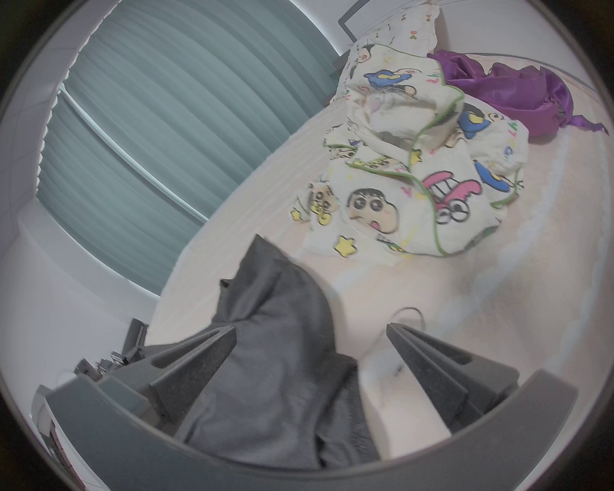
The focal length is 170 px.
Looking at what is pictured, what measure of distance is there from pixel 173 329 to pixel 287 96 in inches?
60.22

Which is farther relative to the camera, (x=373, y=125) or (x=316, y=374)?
(x=373, y=125)

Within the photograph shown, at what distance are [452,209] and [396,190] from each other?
0.05m

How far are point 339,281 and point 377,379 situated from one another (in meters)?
0.09

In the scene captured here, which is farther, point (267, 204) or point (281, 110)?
point (281, 110)

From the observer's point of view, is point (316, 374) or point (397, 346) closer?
point (397, 346)

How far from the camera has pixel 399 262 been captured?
12.4 cm

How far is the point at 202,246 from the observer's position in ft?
2.25

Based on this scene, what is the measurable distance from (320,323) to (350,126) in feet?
0.72

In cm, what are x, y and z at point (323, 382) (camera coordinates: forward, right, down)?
(9.4, 1.2, 9.4)

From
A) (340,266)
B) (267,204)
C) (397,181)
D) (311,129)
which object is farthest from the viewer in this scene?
(311,129)

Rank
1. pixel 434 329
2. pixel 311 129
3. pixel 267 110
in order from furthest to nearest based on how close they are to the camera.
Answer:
1. pixel 267 110
2. pixel 311 129
3. pixel 434 329

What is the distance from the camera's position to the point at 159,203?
1.19m

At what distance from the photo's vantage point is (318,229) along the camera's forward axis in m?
0.18

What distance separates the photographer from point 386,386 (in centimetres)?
8.1

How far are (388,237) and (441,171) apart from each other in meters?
0.06

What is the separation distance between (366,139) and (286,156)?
544 mm

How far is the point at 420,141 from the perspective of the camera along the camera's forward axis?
107 millimetres

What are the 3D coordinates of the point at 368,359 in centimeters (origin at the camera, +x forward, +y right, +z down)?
(9.9, 4.4, 8.1)

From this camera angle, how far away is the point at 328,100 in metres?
1.01

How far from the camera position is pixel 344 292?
142mm

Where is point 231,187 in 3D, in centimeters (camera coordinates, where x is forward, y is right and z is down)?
(131.5, -64.9, -50.9)

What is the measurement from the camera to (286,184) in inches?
15.80
